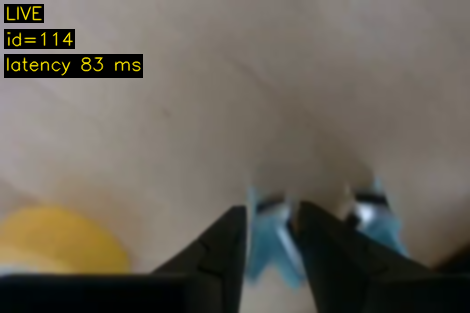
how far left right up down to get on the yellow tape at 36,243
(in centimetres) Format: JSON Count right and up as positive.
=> {"right_cm": -8.8, "up_cm": -1.0}
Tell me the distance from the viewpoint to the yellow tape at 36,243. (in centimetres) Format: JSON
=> {"estimate_cm": 10.7}
